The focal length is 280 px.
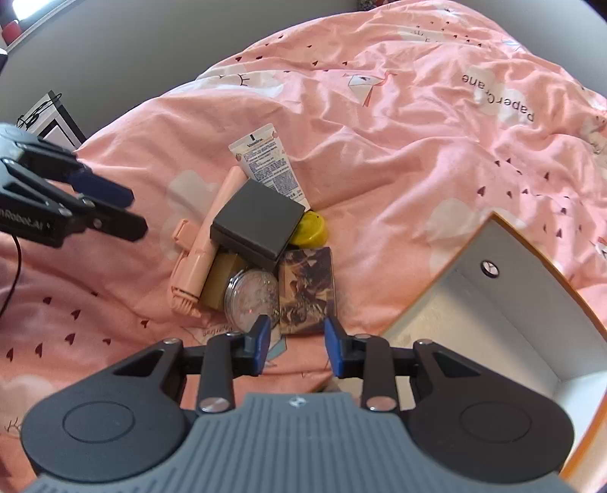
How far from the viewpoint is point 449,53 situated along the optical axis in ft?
1.371

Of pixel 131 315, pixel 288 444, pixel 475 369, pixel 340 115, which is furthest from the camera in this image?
pixel 340 115

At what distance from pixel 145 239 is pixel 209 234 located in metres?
0.074

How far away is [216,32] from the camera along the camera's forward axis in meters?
1.092

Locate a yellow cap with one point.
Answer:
(312, 227)

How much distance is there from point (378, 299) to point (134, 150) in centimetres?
32.9

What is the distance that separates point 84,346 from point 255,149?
0.974ft

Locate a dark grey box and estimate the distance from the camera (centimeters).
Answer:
[258,224], 27.4 centimeters

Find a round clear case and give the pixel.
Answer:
[250,294]

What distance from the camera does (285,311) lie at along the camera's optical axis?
289 mm

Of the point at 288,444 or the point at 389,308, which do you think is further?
the point at 389,308

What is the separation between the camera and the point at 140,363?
0.240 feet

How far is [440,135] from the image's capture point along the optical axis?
1.167 ft

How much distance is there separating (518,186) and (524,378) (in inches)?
9.91

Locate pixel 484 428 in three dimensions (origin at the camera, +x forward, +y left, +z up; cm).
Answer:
(4.0, -3.8, -3.5)

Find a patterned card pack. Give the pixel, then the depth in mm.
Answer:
(307,288), 292 mm

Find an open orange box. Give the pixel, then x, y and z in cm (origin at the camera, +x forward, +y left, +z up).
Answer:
(531,303), at (20.8, -23.1, -4.9)

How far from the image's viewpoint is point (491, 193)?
0.955ft

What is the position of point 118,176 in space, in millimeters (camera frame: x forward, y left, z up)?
(261, 199, 87)

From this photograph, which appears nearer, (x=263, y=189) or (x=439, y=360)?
(x=439, y=360)

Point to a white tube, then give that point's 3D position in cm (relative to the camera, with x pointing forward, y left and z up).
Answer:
(271, 167), at (31.7, 3.1, 10.1)

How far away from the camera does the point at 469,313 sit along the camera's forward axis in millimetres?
271

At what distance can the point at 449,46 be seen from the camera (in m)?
0.429
